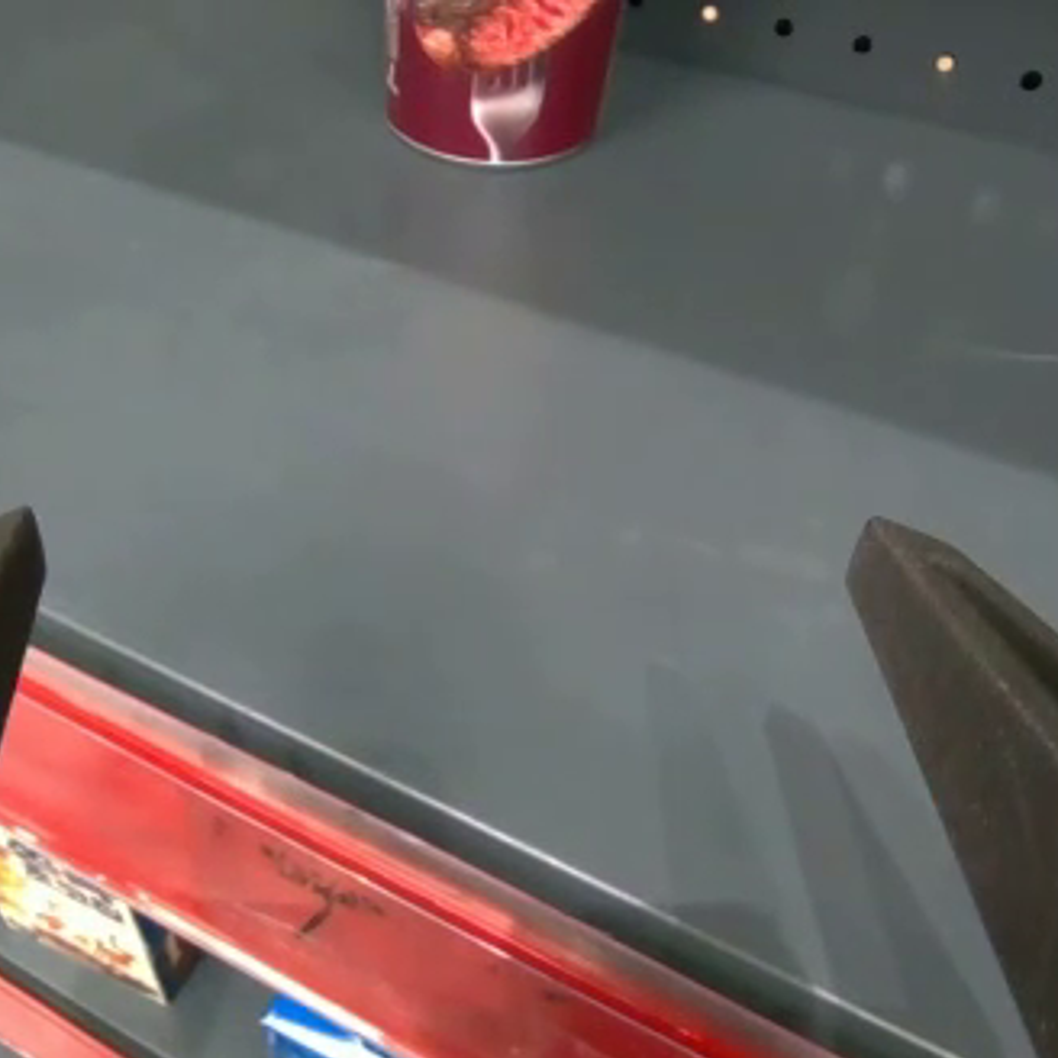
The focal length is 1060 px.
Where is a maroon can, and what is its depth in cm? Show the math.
Pixel: (495, 62)
Endpoints: (388, 83), (604, 83)
Span in pixels = 604 - 388 = 216 px
True span: about 5.8 cm
Depth = focal length * true span / span in pixels = 1060 * 5.8 / 216 = 28.5 cm
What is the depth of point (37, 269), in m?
0.251
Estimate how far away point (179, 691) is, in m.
0.180
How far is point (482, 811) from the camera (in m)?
0.165
